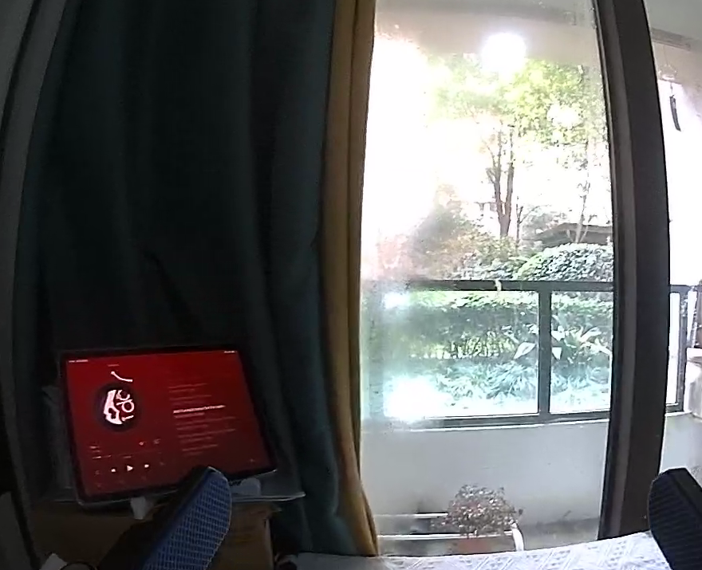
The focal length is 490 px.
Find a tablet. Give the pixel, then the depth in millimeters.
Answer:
[167,422], 510 millimeters

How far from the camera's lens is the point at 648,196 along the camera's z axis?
61.9cm

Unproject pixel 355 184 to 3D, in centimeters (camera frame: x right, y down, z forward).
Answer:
(0.3, -10.8, 52.2)

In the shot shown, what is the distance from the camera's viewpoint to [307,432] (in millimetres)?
547

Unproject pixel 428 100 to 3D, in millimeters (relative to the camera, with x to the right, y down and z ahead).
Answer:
(104, -272, 674)

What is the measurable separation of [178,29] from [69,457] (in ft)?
1.656

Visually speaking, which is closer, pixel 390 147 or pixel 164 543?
pixel 164 543

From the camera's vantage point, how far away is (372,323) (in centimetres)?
70.5

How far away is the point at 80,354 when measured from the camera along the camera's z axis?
497 millimetres

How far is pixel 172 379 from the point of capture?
54.6 centimetres

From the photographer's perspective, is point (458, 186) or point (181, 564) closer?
point (181, 564)

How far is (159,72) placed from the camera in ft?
1.834

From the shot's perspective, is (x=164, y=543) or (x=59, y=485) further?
(x=59, y=485)

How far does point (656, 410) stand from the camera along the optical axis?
0.612m

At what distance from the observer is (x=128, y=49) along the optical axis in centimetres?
54.4

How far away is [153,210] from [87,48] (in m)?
0.240

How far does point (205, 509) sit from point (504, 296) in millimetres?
661

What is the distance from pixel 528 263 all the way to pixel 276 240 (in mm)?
387
